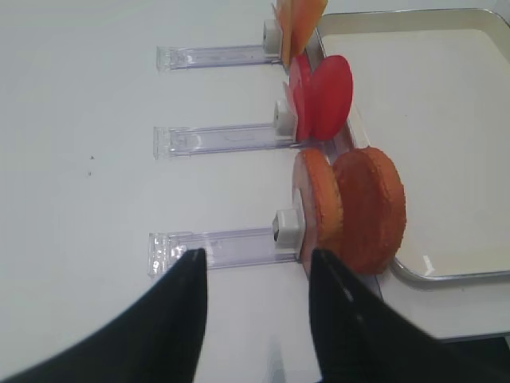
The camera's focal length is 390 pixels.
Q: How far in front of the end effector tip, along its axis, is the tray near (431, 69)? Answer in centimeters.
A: 39 cm.
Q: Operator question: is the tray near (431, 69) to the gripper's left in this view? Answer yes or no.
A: No.
